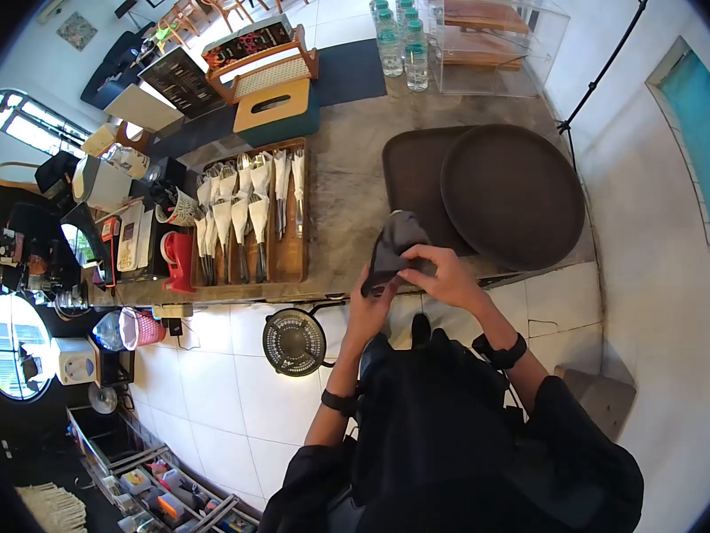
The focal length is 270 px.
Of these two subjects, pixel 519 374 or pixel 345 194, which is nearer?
pixel 519 374

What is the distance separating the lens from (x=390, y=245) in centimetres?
43.8

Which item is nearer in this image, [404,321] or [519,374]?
[519,374]

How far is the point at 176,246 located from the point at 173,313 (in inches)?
9.78

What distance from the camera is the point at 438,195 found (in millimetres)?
538

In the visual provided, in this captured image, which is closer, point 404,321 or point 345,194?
point 345,194

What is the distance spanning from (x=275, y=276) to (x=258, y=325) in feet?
3.984

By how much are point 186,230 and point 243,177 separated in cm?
26.3

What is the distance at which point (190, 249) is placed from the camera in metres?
0.634

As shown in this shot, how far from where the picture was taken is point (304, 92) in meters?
0.564

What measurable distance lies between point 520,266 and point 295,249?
0.499 meters

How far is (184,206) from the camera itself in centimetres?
62.1

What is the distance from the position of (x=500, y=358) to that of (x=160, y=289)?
2.940 feet

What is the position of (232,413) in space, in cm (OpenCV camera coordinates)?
(-93.4, 110.2, 169.5)

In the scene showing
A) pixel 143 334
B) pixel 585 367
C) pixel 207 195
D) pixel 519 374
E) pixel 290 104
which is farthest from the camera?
pixel 143 334

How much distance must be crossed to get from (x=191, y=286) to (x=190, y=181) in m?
0.378

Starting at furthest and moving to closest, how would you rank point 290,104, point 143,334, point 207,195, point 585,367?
point 143,334
point 585,367
point 207,195
point 290,104

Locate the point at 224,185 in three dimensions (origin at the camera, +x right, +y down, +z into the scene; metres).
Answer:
(-0.341, -0.210, 0.630)

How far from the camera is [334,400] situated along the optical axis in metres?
0.395

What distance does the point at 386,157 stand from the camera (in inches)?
22.75

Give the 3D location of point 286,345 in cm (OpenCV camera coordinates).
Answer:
(-29.8, 34.4, 112.7)

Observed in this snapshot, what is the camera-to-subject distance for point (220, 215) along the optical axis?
60.2 cm

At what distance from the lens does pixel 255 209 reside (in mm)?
601
